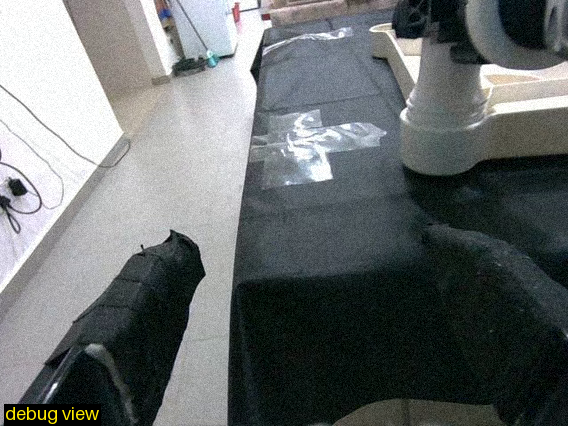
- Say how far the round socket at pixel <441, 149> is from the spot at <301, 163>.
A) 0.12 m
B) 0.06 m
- A
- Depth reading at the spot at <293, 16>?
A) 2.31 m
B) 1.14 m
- B
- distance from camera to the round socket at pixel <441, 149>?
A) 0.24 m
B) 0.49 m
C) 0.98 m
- A
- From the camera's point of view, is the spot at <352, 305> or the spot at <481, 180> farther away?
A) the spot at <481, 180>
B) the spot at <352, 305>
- A
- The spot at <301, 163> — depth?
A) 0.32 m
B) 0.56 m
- A
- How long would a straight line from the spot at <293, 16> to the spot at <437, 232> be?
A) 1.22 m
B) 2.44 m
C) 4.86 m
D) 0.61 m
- A
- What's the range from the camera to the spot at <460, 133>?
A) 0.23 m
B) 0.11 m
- A
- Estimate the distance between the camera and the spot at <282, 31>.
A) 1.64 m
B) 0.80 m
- B
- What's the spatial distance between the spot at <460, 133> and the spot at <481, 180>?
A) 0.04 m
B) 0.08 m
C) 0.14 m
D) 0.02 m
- A
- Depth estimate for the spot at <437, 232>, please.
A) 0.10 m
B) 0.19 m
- A
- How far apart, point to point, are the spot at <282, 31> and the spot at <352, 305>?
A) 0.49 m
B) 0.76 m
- B
